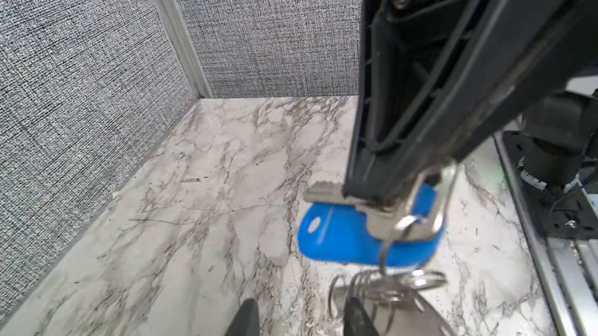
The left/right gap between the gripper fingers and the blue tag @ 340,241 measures 1.3 cm to the right.
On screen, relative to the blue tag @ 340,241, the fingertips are lower.
